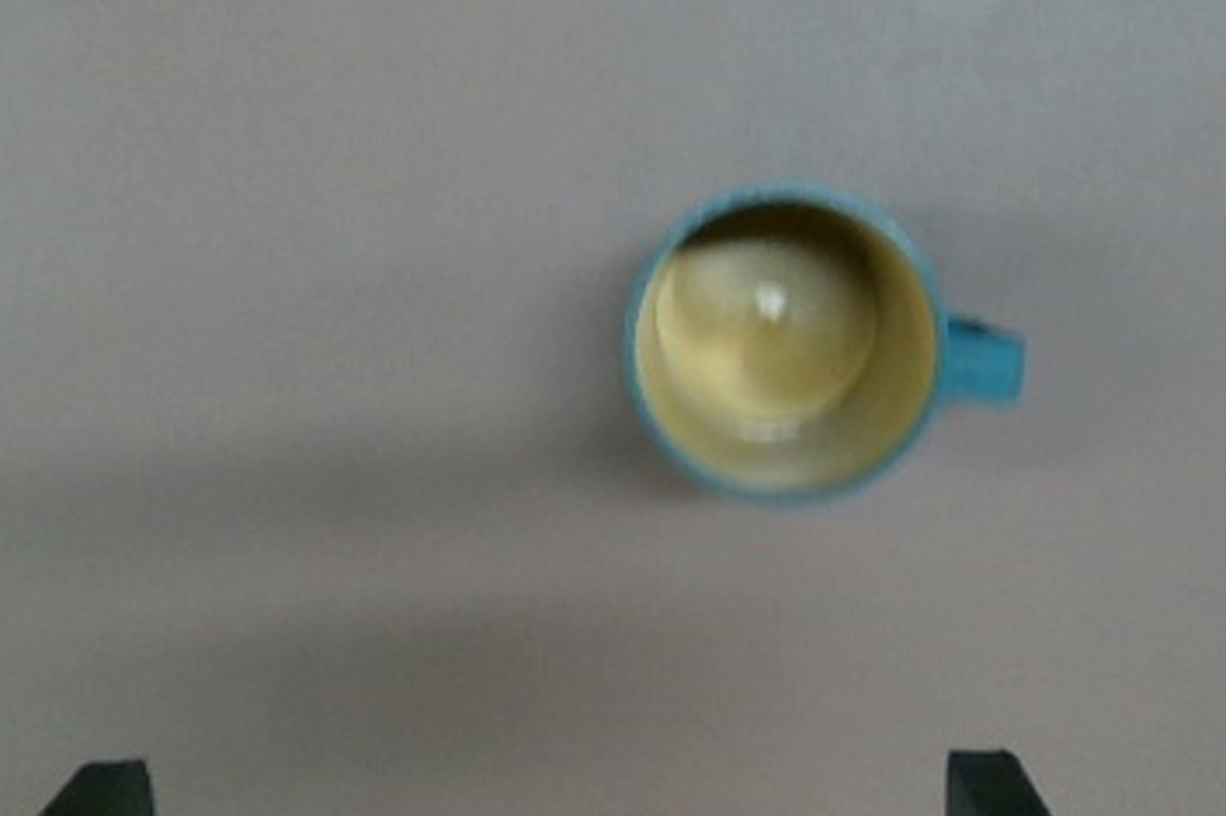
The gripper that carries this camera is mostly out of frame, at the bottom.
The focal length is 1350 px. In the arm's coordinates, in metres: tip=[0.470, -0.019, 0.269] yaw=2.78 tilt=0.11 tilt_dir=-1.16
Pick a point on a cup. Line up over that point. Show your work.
Cup: pixel (797, 352)
Going straight down, the gripper lands at: (662, 439)
Error right in the picture: about 0.043 m
Error up in the picture: about 0.028 m
Picture right, in the arm's axes = (cos(yaw), sin(yaw)) = (cos(2.78), sin(2.78)) = (-0.935, 0.354)
Picture up, in the arm's axes = (-sin(yaw), cos(yaw)) = (-0.354, -0.935)
Move = error right * picture right + error up * picture up = 0.043 * (-0.935, 0.354) + 0.028 * (-0.354, -0.935) = (-0.050, -0.011) m
Goal = tip + move = (0.470, -0.019) + (-0.050, -0.011) = (0.420, -0.030) m
Distance to move = sqrt((-0.050)^2 + (-0.011)^2) = 0.051 m
Lined up already (within 0.02 m)? 0.051 >= 0.02, so no
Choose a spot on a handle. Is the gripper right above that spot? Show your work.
Handle: pixel (984, 362)
Going straight down, the gripper lands at: (662, 439)
Error right in the picture: about 0.088 m
Error up in the picture: about 0.032 m
Picture right, in the arm's axes = (cos(yaw), sin(yaw)) = (cos(2.78), sin(2.78)) = (-0.935, 0.354)
Picture up, in the arm's axes = (-sin(yaw), cos(yaw)) = (-0.354, -0.935)
Move = error right * picture right + error up * picture up = 0.088 * (-0.935, 0.354) + 0.032 * (-0.354, -0.935) = (-0.094, 0.001) m
Goal = tip + move = (0.470, -0.019) + (-0.094, 0.001) = (0.376, -0.018) m
Distance to move = sqrt((-0.094)^2 + 0.001^2) = 0.094 m
Lined up (within 0.02 m)? 0.094 >= 0.02, so no
